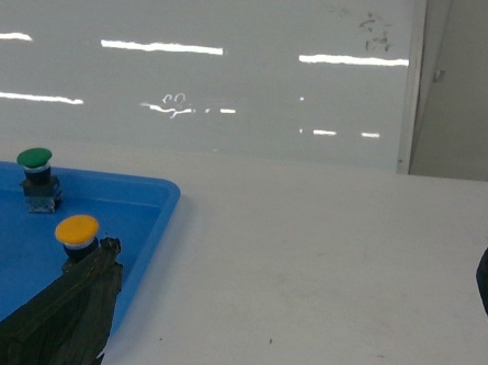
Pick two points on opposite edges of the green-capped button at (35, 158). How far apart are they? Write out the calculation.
Physical size: about 3.8 cm
Edge pixels: (16, 158), (49, 158)
Size in the image = 49 - 16 = 33 px
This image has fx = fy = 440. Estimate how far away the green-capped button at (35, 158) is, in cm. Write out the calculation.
Depth = focal length * physical size / size in the image = 440 * 3.8 / 33 = 50.7 cm
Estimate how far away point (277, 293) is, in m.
0.463
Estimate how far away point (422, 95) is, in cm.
68.5
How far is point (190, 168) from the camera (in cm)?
66.0
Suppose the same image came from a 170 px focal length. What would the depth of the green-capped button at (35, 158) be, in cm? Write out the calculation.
Depth = focal length * physical size / size in the image = 170 * 3.8 / 33 = 19.6 cm
